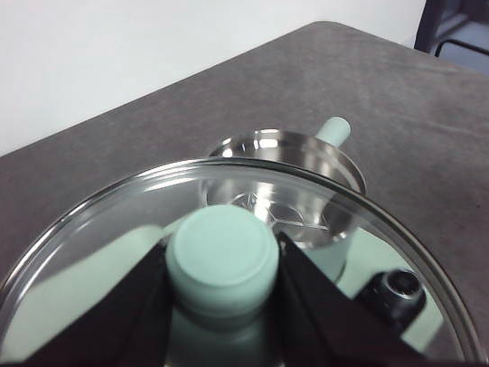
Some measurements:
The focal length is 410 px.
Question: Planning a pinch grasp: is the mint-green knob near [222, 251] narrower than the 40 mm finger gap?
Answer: Yes.

